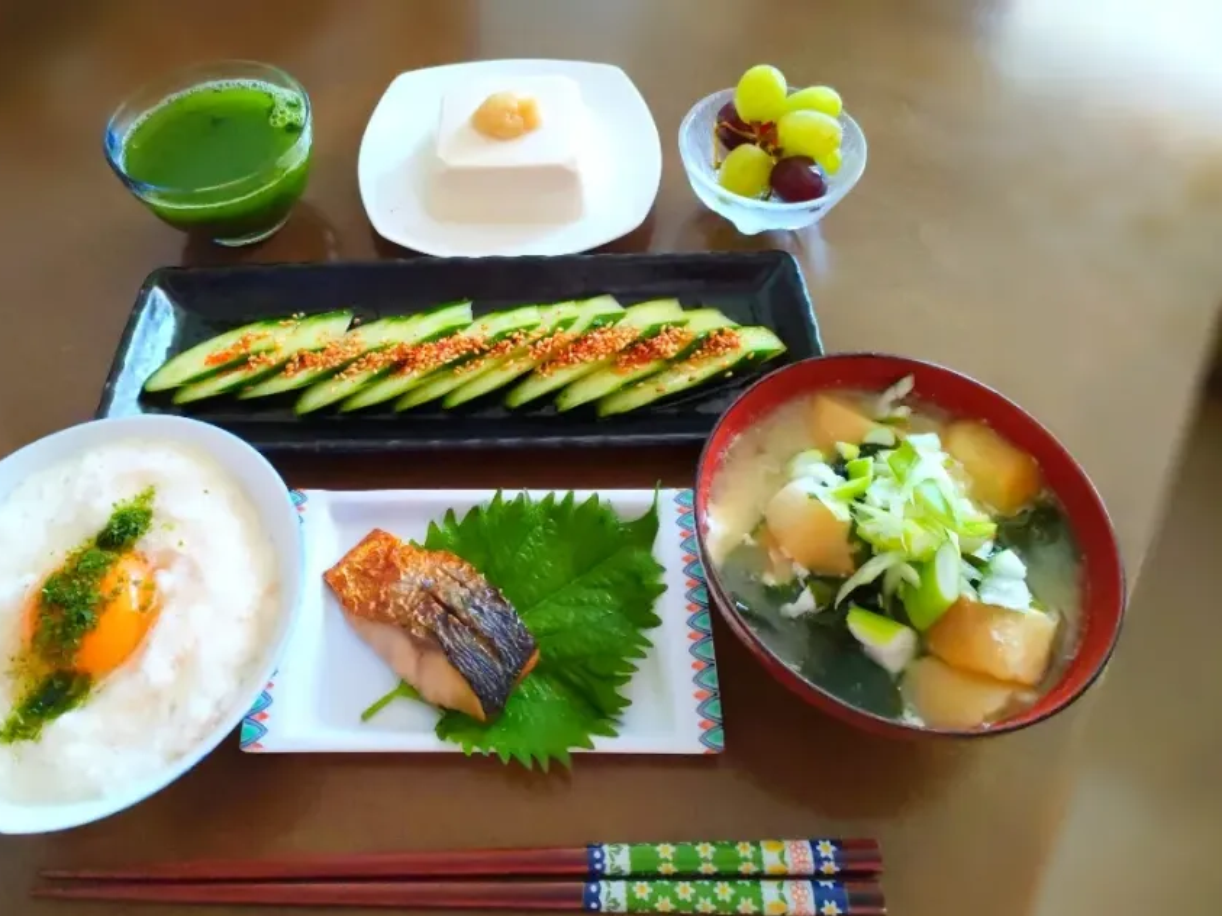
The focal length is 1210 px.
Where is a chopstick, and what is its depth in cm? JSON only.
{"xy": [513, 896], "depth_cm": 29.6}
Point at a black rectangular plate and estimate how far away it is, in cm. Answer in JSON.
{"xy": [450, 280], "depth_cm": 42.5}
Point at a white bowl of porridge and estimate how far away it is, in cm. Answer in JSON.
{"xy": [80, 625], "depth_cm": 30.8}
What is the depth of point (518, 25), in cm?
54.3
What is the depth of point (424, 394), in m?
0.391
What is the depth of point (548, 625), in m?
0.337
